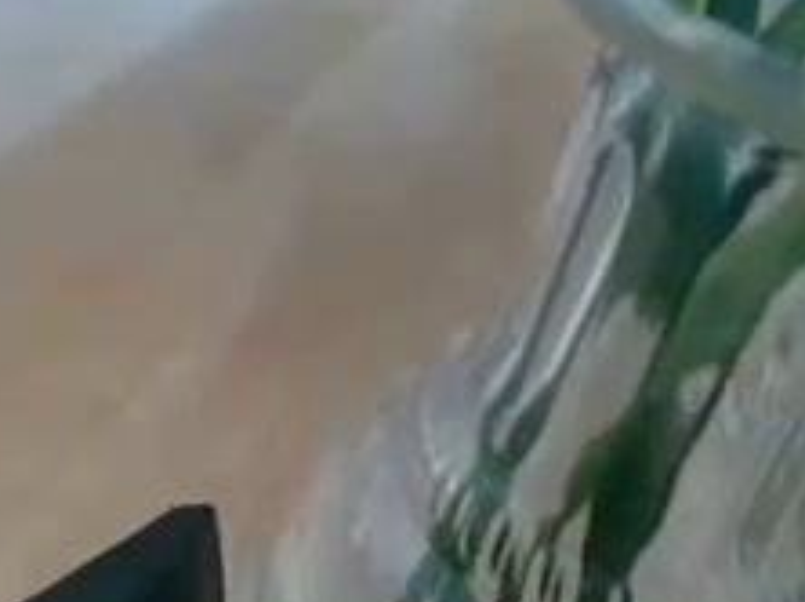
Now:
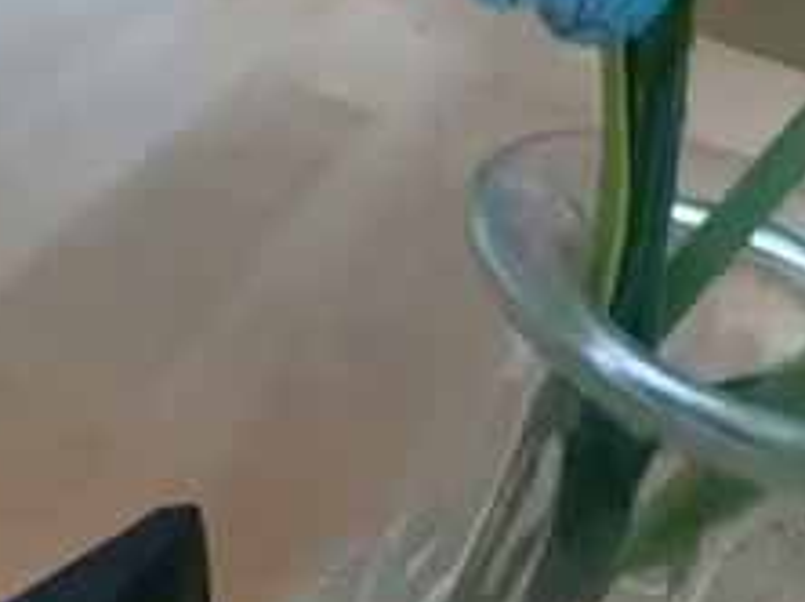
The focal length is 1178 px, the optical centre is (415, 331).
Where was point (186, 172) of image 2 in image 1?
[237, 31]
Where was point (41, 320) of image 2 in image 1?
[104, 144]
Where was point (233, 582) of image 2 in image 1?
[281, 350]
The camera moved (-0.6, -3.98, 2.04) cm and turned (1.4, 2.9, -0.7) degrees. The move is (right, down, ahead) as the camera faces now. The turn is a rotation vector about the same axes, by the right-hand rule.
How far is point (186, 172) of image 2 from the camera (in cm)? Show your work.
Match in image 1: (237, 31)
Lens distortion: small
With the camera's turn undone = (237, 31) rotated by (-1.4, -2.9, 0.7) degrees = (180, 56)
Disparity in y = 56 - 172 = -116 px
Pixels from centre = 56 - 331 = -275 px
Depth = (focal length * move down - pixels from centre * move ahead) / disparity = (1178 * (-3.98) - (-275) * 2.04) / (-116) = (-4688.44 - (-561)) / (-116) = -4127.44 / (-116) = 35.6 cm
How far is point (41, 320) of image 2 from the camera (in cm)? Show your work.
Match in image 1: (104, 144)
Lens distortion: small
With the camera's turn undone = (104, 144) rotated by (-1.4, -2.9, 0.7) degrees = (43, 167)
Disparity in y = 167 - 320 = -153 px
Pixels from centre = 167 - 331 = -164 px
Depth = (focal length * move down - pixels from centre * move ahead) / disparity = (1178 * (-3.98) - (-164) * 2.04) / (-153) = (-4688.44 - (-334.56)) / (-153) = -4353.88 / (-153) = 28.5 cm
